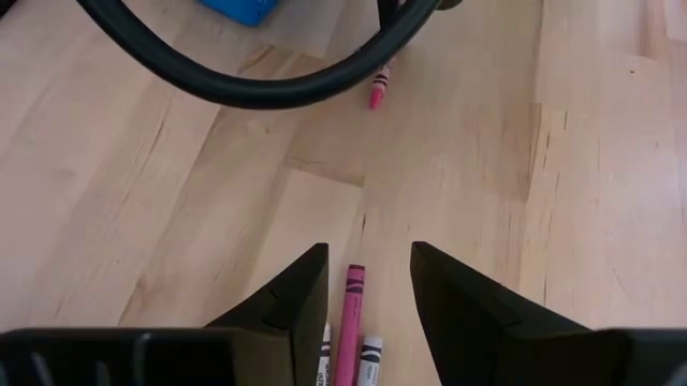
[request] Relative to my fingertips, how far to the side is the pink crayon located at [353, 315] in cm?
[reply] left by 0.5 centimeters
[request] Along the approach axis only, how far from the fingertips to the pink crayon located at [353, 315]?
(a) 3.6 centimeters
(b) 7.6 centimeters
[reply] (a)
